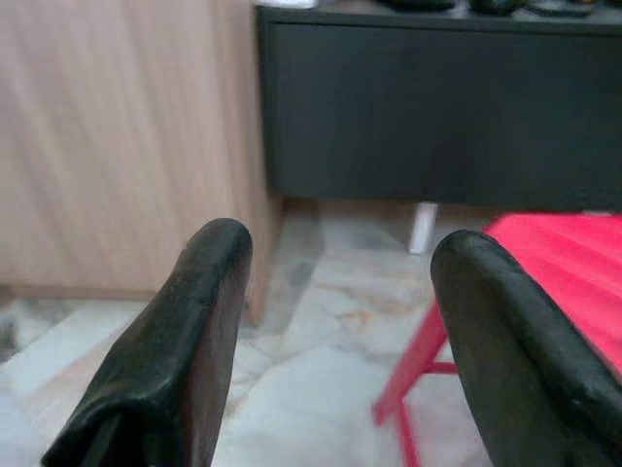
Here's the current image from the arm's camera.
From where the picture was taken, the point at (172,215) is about 0.639 metres away.
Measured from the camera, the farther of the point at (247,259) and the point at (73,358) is the point at (73,358).
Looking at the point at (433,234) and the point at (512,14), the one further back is the point at (433,234).
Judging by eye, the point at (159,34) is 0.465 metres from the camera.
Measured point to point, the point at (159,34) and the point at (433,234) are 0.808 metres apart.
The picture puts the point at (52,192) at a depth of 0.623 metres.
